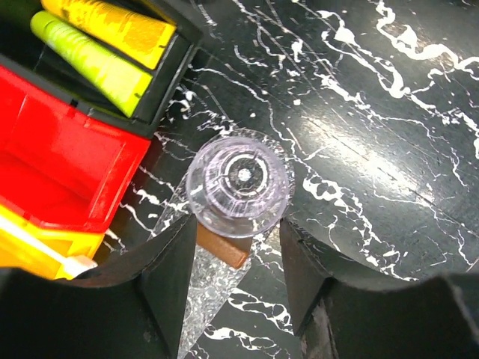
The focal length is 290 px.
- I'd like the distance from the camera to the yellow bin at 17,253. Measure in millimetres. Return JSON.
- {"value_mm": 375}
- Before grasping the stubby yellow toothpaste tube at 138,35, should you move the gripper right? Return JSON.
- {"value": false}
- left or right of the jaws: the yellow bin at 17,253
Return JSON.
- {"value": "left"}
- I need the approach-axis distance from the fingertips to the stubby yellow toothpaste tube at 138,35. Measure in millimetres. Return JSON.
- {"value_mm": 203}
